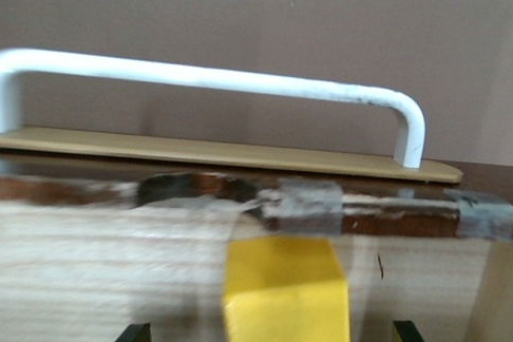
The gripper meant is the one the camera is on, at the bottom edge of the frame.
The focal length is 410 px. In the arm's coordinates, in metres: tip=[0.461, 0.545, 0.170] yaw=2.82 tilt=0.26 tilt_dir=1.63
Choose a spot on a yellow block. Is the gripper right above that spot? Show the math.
Yellow block: at (286, 312)
Where the gripper would land: (272, 328)
Gap right in the picture: about 0.006 m
Gap up in the picture: about 0.011 m
Picture right, in the arm's axes = (cos(yaw), sin(yaw)) = (cos(2.82), sin(2.82)) = (-0.949, 0.316)
Picture up, in the arm's axes = (-sin(yaw), cos(yaw)) = (-0.316, -0.949)
Move = gap right * picture right + gap up * picture up = 0.006 * (-0.949, 0.316) + 0.011 * (-0.316, -0.949) = (-0.009, -0.009) m
Goal = tip + move = (0.461, 0.545) + (-0.009, -0.009) = (0.452, 0.536) m
Length of the move = sqrt((-0.009)^2 + (-0.009)^2) = 0.013 m
Lined up (within 0.02 m)? 0.013 < 0.02, so yes
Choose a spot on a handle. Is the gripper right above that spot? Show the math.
Handle: at (203, 83)
Where the gripper would land: (272, 328)
Gap right in the picture: about -0.021 m
Gap up in the picture: about 0.094 m
Picture right, in the arm's axes = (cos(yaw), sin(yaw)) = (cos(2.82), sin(2.82)) = (-0.949, 0.316)
Picture up, in the arm's axes = (-sin(yaw), cos(yaw)) = (-0.316, -0.949)
Move = gap right * picture right + gap up * picture up = -0.021 * (-0.949, 0.316) + 0.094 * (-0.316, -0.949) = (-0.010, -0.096) m
Goal = tip + move = (0.461, 0.545) + (-0.010, -0.096) = (0.451, 0.449) m
Length of the move = sqrt((-0.010)^2 + (-0.096)^2) = 0.097 m
Lined up (within 0.02 m)? 0.097 >= 0.02, so no
